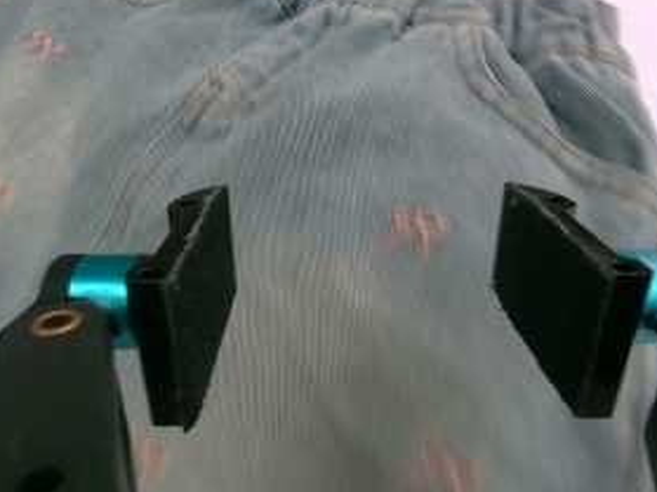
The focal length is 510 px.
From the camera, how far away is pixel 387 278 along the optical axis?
166 millimetres

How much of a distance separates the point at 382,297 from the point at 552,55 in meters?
0.12

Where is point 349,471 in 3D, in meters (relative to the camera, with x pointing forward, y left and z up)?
(0.142, -0.006, -0.063)

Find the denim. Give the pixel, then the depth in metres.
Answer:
(333, 121), 0.191 metres

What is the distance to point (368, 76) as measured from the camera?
0.659 ft

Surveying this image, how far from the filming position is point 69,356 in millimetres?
63

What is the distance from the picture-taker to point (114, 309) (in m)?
0.08

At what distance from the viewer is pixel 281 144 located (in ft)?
0.62

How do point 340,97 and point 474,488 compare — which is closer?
point 474,488

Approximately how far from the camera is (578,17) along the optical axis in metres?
0.21

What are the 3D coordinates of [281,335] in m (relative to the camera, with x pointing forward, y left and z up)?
(0.164, 0.015, -0.029)

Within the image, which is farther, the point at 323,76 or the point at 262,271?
the point at 323,76

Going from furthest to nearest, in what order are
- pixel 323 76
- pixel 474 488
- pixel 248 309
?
pixel 323 76
pixel 248 309
pixel 474 488

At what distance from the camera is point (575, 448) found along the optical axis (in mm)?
141

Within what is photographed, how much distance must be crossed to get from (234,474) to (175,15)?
0.21 meters

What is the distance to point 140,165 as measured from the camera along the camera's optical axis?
7.75 inches

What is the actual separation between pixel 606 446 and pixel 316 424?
0.08 m
